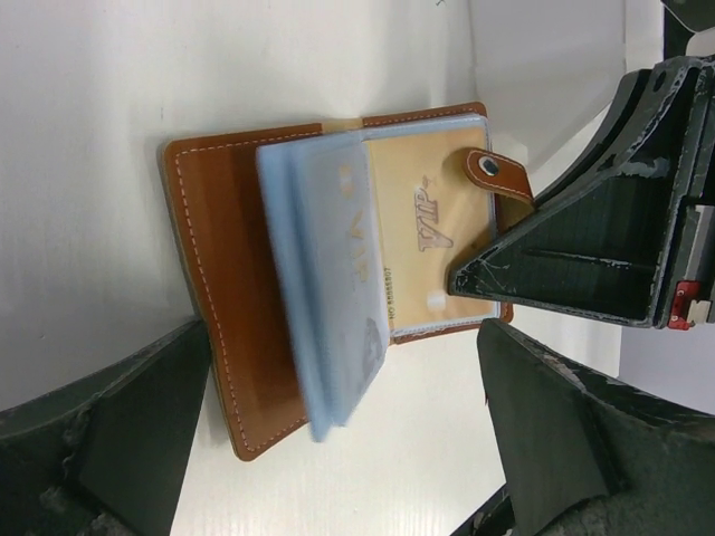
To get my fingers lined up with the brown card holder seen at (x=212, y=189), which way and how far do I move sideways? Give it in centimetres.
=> Roughly 3.9 centimetres to the left for the brown card holder seen at (x=212, y=189).
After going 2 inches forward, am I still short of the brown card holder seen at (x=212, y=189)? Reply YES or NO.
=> NO.
